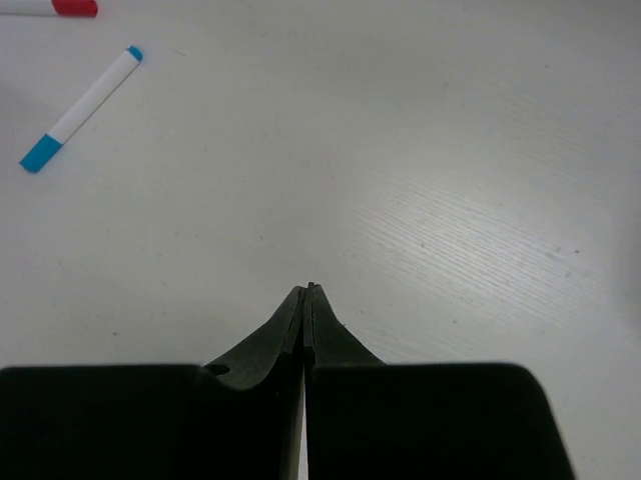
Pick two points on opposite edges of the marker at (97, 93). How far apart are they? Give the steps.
Real size ~ 12.1 cm
Edge pixels: (26, 169), (139, 50)
Apparent size = sqrt((139 - 26)**2 + (169 - 50)**2) = 164 px
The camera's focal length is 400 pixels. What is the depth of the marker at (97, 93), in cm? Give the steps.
Distance from the camera = focal length * real size / apparent size = 400 * 12.1 / 164 = 29.5 cm
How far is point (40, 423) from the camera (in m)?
0.031
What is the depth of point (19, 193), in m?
0.292
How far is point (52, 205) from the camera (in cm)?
29.0
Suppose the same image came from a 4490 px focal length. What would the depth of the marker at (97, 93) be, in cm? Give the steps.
Distance from the camera = focal length * real size / apparent size = 4490 * 12.1 / 164 = 331.3 cm
